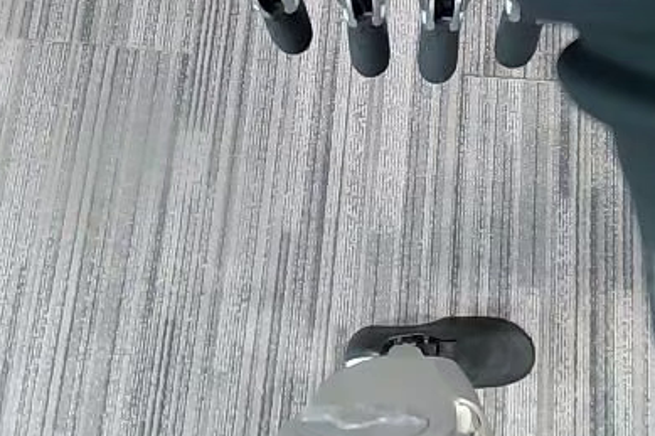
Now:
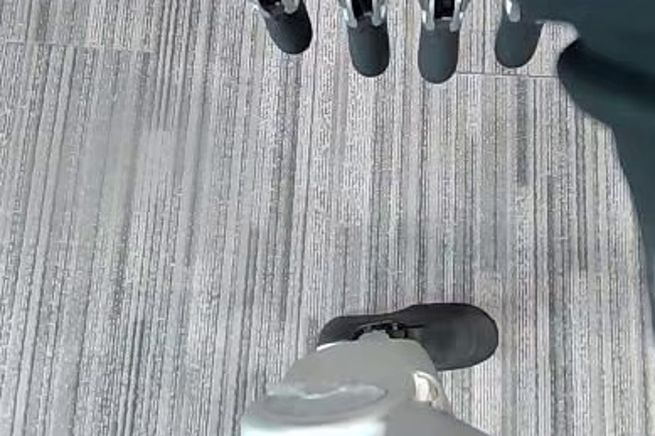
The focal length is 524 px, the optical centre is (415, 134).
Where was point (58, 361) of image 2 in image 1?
[90, 357]
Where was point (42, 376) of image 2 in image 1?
[75, 371]
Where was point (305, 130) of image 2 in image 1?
[339, 134]
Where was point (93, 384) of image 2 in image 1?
[123, 382]
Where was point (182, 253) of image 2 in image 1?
[214, 254]
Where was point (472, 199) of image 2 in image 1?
[509, 209]
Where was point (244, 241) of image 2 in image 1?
[276, 244]
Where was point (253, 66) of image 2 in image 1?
[289, 68]
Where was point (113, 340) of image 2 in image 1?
[144, 339]
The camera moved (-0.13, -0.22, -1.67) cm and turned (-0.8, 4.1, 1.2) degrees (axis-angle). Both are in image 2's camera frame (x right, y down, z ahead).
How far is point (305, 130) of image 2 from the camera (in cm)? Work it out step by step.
Match in image 1: (339, 134)
Lens distortion: small
Without the rotation = (339, 134) rotated by (0.8, -4.1, -1.2) degrees = (300, 129)
Shift in x = 300 − 305 = -5 px, too small to triangulate
Depth ≈ 54.3 cm
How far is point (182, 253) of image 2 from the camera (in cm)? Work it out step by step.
Match in image 1: (214, 254)
Lens distortion: small
Without the rotation = (214, 254) rotated by (0.8, -4.1, -1.2) degrees = (173, 255)
Shift in x = 173 − 182 = -9 px, too small to triangulate
Depth ≈ 52.1 cm
